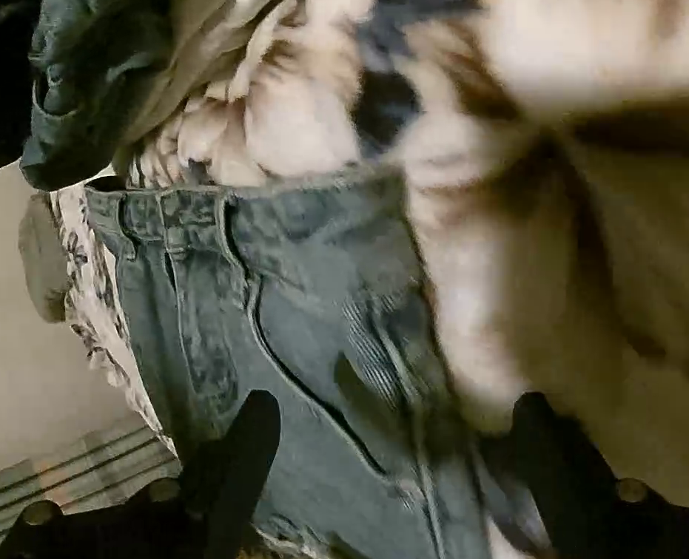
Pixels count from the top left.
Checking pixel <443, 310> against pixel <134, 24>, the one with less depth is pixel <443, 310>.
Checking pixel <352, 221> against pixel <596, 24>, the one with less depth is pixel <596, 24>.
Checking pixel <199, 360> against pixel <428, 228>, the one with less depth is pixel <428, 228>.
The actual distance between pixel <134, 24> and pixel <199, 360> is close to 19 cm.
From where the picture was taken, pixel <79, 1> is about 14 cm away.
